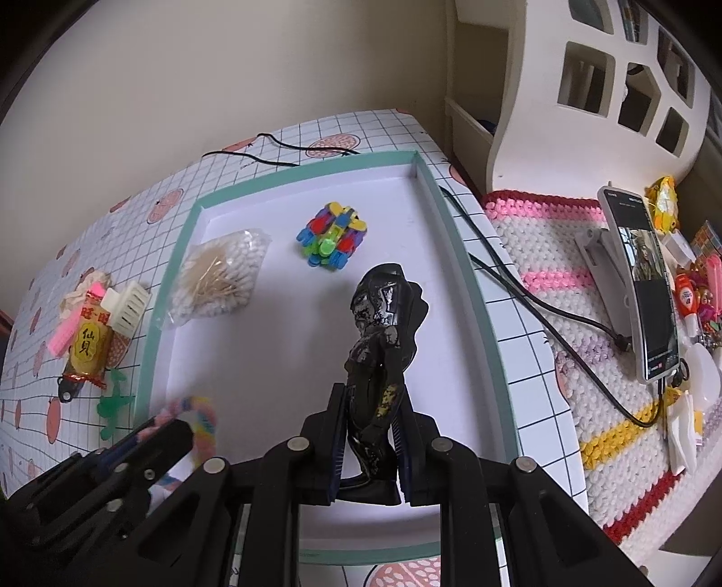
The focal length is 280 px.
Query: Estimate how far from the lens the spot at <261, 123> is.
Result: Roughly 368 mm.
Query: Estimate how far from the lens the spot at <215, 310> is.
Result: Roughly 185 mm.
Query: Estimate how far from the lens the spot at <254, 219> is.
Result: Roughly 240 mm.
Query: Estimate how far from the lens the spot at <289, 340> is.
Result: Roughly 178 mm.
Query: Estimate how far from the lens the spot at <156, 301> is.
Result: Roughly 175 mm.
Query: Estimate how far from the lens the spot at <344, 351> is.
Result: Roughly 171 mm.
